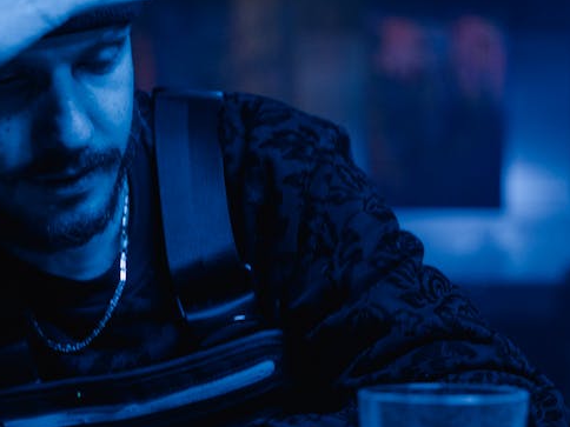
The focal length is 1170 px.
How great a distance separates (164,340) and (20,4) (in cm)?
38

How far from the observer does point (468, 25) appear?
598cm

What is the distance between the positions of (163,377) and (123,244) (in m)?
0.15

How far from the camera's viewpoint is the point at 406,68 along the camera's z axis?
5916mm

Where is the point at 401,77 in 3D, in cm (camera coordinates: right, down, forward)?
(59, -69, 591)

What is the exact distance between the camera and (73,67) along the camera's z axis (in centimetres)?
110

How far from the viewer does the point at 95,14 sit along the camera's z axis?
110cm

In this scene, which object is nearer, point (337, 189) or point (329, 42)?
point (337, 189)

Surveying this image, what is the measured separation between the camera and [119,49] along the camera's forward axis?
45.2 inches

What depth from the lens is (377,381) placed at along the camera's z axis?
1092 mm

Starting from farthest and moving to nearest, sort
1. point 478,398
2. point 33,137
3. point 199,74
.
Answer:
point 199,74 → point 33,137 → point 478,398

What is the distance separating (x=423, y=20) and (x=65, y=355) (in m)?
4.94

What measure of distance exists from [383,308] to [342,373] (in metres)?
0.10

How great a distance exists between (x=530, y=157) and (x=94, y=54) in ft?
16.7

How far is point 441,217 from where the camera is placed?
5910mm

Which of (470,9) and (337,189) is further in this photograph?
(470,9)

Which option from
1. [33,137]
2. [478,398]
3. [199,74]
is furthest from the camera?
[199,74]

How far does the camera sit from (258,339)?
3.97ft

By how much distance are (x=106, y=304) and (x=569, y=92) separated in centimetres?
514

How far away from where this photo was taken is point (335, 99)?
5.93m

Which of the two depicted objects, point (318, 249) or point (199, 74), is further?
point (199, 74)

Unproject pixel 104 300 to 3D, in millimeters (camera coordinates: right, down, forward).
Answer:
(-187, 90, 1214)

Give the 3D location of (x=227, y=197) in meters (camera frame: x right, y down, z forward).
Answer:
(-0.06, -0.02, 1.24)
